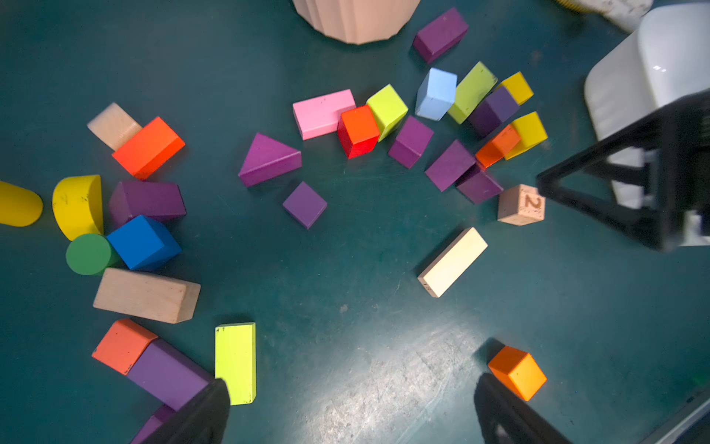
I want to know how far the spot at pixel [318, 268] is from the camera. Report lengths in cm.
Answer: 23.8
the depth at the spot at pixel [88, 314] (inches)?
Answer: 8.1
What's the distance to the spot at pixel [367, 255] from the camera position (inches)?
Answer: 9.7
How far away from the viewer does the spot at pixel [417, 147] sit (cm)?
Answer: 23.6
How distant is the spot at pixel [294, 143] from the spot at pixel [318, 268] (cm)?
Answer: 11.8
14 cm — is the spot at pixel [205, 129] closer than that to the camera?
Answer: no
